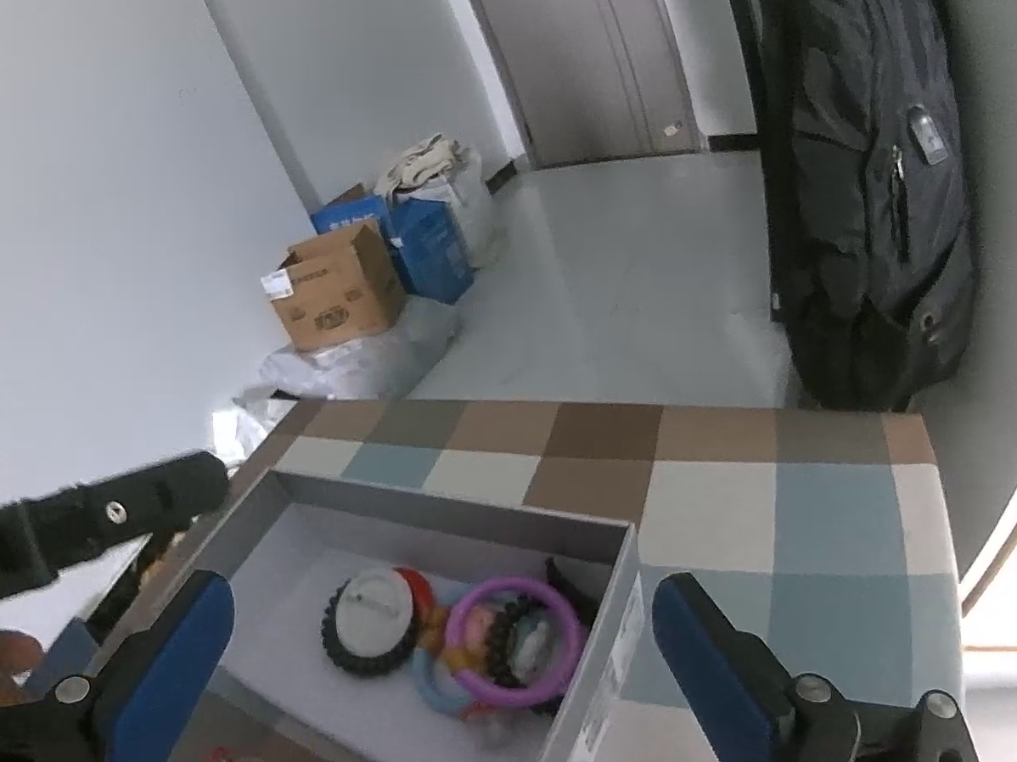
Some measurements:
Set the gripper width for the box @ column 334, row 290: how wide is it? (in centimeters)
That'd be about 29.1 centimeters.
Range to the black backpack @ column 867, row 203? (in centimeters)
Looks like 24.2 centimeters.
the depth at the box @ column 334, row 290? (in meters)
That's 1.113 meters.
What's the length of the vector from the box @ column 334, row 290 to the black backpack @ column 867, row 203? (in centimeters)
Looks like 103.0 centimeters.
